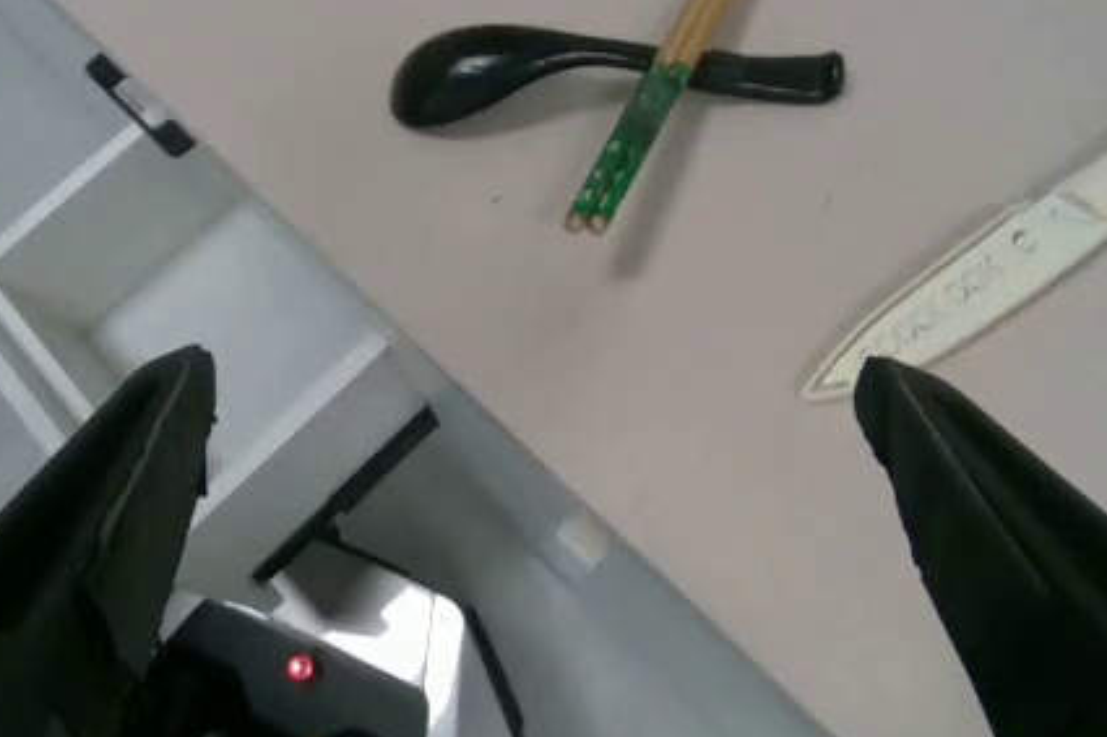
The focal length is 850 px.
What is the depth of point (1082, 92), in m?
0.31
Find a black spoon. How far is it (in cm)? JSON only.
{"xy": [472, 63], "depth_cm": 30.9}
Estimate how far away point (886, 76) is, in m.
0.32
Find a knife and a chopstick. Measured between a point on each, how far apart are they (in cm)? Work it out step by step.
Knife: pixel (1050, 230), depth ≈ 27.8 cm
Chopstick: pixel (618, 175), depth ≈ 28.1 cm
Difference in the image plane ≈ 14.4 cm
Depth difference = 28.1 - 27.8 = 0.3 cm
Distance = √(difference in the image plane² + depth difference²) = √(14.4² + 0.3²) = 14.4 cm
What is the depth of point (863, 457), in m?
0.27
